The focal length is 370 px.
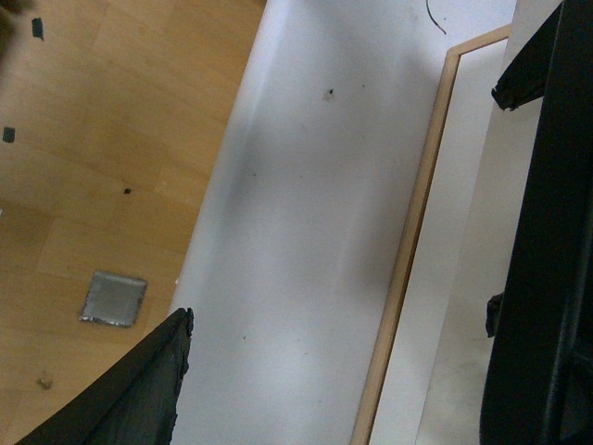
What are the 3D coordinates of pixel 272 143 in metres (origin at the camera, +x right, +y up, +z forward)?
(-0.015, 0.054, 0.236)

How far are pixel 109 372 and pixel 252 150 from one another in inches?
6.74

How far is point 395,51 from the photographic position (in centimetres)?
29.7

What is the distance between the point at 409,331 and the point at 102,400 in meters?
0.238

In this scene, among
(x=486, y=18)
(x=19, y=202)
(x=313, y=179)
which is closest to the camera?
(x=313, y=179)

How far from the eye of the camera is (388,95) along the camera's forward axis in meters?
0.293

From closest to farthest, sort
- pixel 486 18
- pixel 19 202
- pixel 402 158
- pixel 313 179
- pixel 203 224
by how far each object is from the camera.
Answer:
pixel 203 224 → pixel 313 179 → pixel 402 158 → pixel 486 18 → pixel 19 202

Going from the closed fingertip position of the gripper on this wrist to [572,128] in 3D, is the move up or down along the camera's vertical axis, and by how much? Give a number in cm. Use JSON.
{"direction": "up", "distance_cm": 4.3}

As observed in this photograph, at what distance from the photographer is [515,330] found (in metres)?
0.076

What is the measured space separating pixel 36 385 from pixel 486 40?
39.04 inches

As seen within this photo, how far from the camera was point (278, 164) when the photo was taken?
238 millimetres

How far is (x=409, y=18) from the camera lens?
0.305 metres

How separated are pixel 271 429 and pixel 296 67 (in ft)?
0.784

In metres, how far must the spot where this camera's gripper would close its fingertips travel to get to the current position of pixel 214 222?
0.130

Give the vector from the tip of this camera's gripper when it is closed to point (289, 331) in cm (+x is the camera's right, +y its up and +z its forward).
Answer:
(-1.3, -4.7, 14.5)

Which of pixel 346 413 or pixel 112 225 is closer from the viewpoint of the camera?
pixel 346 413

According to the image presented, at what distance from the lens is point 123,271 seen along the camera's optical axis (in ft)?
2.781

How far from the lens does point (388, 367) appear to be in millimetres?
273

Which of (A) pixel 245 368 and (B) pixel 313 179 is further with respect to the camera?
(B) pixel 313 179

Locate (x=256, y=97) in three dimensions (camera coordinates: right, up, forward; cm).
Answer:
(-2.5, 8.0, 22.9)

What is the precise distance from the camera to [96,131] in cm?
83.9

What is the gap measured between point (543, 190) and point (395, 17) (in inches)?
10.82

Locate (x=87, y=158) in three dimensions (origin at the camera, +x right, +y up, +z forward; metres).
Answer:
(-0.475, 0.154, 0.830)

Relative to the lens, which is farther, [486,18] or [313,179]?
[486,18]

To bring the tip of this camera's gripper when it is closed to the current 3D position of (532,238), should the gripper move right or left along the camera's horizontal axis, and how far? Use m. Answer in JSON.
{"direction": "right", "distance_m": 0.041}

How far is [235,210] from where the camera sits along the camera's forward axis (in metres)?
0.222

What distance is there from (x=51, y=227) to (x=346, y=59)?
0.791 m
